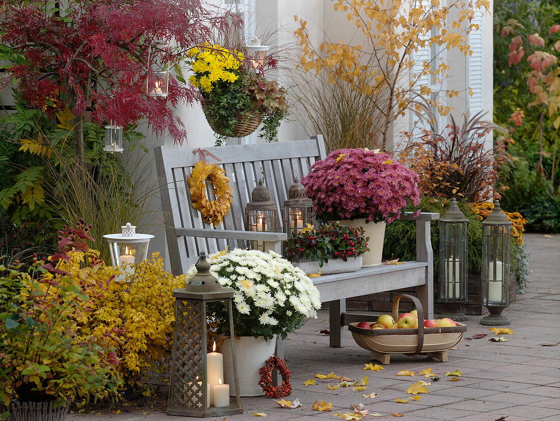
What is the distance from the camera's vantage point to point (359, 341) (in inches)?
354

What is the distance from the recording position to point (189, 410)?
7.07 metres

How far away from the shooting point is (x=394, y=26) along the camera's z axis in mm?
13922

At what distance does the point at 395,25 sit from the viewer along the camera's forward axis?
13.6 metres

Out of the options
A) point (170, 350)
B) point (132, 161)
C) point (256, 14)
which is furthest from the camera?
point (256, 14)

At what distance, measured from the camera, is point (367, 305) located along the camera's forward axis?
12336mm

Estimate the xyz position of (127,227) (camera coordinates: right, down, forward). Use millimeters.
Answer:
(-712, 77, 8023)

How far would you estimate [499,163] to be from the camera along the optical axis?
1587cm

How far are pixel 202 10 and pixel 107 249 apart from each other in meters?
1.63

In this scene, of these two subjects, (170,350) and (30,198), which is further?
(30,198)

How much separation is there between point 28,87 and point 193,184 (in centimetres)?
141

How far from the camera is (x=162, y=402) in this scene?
24.7 feet

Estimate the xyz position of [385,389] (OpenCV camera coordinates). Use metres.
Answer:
(0.48, 0.82, 7.91)

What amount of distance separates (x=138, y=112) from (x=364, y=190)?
1.30 m

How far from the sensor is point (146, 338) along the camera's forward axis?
7.34 metres

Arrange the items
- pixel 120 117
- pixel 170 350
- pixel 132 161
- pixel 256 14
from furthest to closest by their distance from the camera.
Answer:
pixel 256 14 → pixel 132 161 → pixel 120 117 → pixel 170 350

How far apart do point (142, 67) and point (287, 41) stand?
404 cm

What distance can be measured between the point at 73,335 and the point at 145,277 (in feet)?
6.03

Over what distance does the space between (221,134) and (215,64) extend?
59cm

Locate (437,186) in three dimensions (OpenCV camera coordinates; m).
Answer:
(1.23, -0.19, 13.42)

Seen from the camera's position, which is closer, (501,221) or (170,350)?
(170,350)

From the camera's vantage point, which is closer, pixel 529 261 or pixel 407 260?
pixel 407 260

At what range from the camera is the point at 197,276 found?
7.20 m
